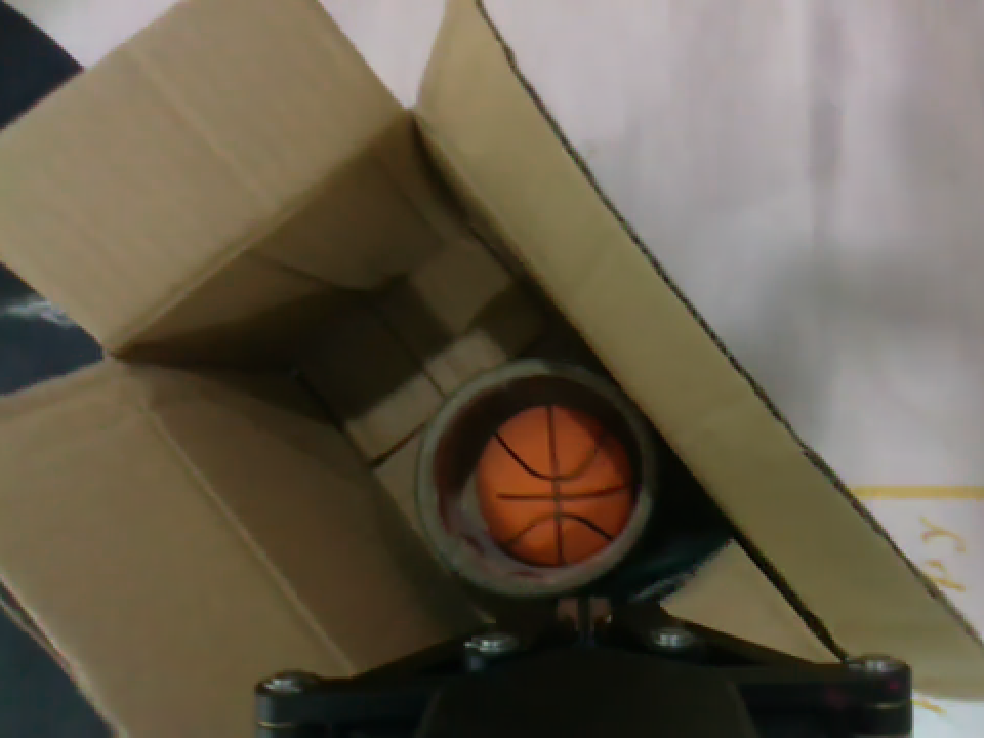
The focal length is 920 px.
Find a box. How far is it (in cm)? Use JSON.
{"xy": [277, 228], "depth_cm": 25.3}
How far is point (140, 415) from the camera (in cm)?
24.3
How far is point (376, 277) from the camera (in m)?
0.35
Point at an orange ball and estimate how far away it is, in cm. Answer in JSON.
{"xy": [556, 480], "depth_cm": 32.5}
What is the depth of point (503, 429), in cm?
34.2
